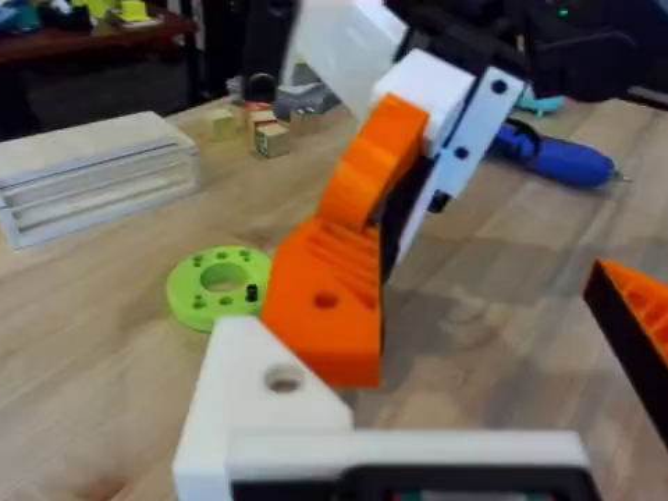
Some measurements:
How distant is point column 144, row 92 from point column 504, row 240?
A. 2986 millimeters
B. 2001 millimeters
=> A
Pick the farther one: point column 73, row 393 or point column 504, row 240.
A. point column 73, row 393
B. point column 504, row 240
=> B
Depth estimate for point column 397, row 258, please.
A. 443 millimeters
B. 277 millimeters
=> B
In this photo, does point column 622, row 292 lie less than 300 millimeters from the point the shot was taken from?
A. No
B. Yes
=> B
